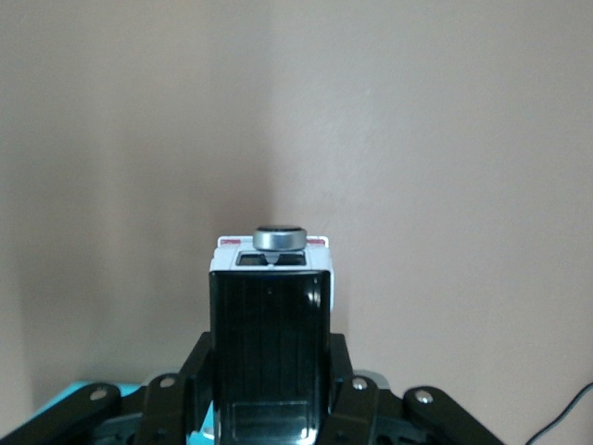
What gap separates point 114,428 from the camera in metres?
0.103

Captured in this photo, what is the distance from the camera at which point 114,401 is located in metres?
0.107

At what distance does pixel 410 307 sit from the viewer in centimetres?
37.2

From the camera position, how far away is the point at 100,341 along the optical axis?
0.364 metres

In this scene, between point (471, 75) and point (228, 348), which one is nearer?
point (228, 348)

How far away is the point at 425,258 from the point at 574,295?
170mm

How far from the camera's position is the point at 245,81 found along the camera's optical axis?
0.330 metres

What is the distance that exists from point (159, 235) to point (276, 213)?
0.381 ft

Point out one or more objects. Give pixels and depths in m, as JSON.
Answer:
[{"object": "car", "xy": [269, 408], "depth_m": 0.138}]

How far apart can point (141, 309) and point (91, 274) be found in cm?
5.9

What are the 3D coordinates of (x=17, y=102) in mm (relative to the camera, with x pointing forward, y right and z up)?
(325, -258, 111)

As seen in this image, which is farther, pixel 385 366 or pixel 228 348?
pixel 385 366

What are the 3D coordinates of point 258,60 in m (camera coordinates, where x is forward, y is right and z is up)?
(0.328, -0.037, 0.150)

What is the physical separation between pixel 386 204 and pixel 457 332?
159mm

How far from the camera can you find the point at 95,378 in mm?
369

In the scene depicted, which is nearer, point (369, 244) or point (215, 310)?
point (215, 310)

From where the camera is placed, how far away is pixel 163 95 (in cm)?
32.9

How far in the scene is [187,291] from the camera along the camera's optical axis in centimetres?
35.9
